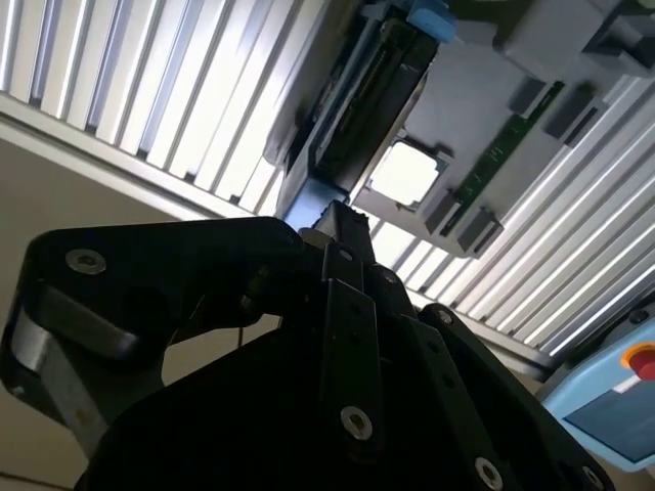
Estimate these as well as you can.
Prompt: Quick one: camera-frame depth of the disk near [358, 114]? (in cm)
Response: 15.5 centimetres

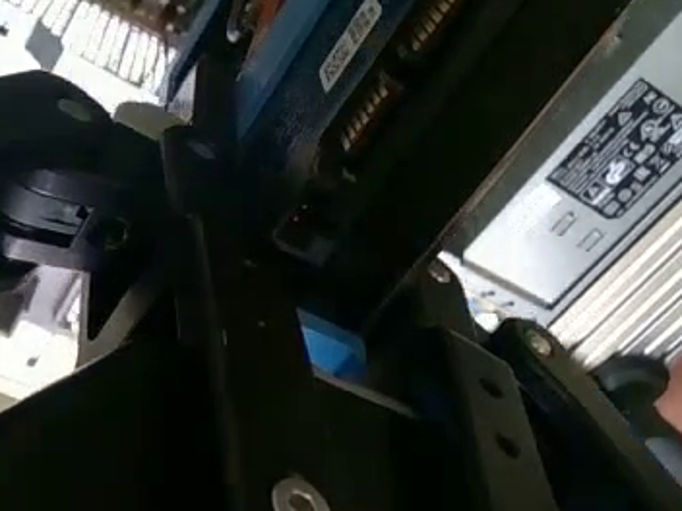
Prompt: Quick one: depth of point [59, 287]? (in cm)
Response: 59.0 centimetres

